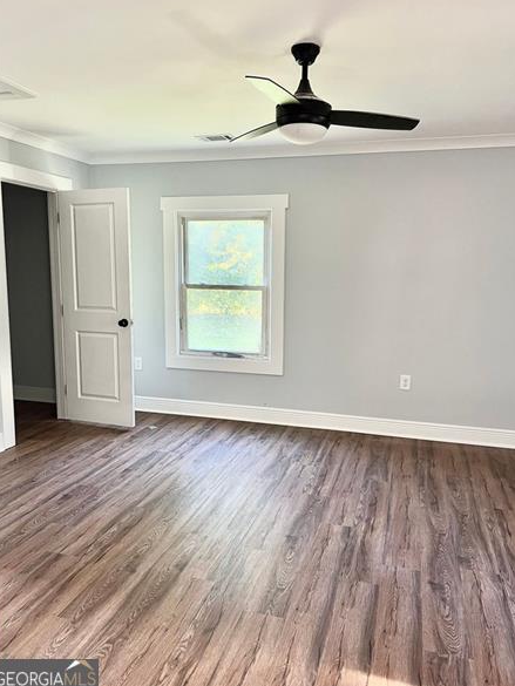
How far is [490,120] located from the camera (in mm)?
3442

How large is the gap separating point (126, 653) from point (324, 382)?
2.95 meters

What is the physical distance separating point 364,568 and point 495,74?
2652 mm

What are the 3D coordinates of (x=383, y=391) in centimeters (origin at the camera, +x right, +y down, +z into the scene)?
(111, 42, 435)

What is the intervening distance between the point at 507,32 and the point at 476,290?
87.6 inches

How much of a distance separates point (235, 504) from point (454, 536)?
1269mm

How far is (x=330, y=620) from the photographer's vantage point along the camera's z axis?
2068 mm

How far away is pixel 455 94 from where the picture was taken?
9.62ft

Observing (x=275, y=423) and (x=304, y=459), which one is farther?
(x=275, y=423)

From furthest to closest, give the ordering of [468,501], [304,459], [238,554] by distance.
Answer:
[304,459]
[468,501]
[238,554]

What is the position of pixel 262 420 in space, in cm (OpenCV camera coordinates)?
(4, 74, 468)

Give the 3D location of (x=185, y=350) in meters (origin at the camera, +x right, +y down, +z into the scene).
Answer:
(-0.70, 0.07, 4.85)

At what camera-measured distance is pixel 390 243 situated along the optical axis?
13.7 feet

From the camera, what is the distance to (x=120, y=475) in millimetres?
3463

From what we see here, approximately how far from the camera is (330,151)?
419cm

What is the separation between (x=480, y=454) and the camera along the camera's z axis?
3.95m

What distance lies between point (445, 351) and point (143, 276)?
2.89 m

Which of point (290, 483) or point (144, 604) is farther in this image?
point (290, 483)

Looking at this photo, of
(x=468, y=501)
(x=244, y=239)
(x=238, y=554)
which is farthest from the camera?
(x=244, y=239)

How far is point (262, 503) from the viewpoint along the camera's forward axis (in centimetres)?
307

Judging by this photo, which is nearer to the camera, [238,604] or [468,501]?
[238,604]

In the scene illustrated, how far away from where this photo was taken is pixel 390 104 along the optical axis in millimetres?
3150

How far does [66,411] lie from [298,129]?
11.7ft
